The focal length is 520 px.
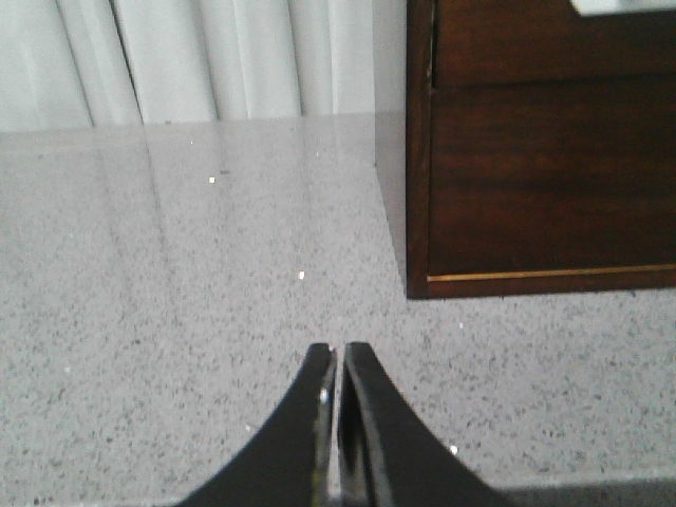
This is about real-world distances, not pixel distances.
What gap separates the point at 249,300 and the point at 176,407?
0.089m

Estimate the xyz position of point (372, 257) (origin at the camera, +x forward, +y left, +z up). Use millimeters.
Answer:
(360, -23, -17)

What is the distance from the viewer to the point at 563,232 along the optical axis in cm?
28.4

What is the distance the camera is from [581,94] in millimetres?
252

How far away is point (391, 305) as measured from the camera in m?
0.303

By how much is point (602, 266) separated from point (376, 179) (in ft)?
0.838

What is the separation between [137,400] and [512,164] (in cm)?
21.7

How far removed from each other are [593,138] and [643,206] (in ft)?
0.162

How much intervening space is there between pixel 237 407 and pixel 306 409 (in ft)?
0.551

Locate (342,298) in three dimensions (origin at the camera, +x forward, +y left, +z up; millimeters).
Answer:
(314, -2, -40)

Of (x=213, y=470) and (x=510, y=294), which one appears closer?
(x=213, y=470)

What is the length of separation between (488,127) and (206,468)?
20.0 cm

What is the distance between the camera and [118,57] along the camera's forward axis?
753 mm

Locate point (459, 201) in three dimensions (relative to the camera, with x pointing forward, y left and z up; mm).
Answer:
(278, -65, 17)

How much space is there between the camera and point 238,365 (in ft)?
0.866

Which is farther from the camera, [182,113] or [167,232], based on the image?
[182,113]

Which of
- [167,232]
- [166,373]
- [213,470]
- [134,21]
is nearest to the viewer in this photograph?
[213,470]

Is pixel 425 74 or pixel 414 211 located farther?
pixel 414 211

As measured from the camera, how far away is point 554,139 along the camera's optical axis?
0.262 meters

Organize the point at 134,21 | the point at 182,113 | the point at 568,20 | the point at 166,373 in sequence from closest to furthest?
the point at 568,20 → the point at 166,373 → the point at 134,21 → the point at 182,113

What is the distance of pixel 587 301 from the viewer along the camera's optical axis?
11.50 inches

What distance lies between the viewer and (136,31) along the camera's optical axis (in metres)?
0.735

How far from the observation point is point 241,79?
2.544 ft
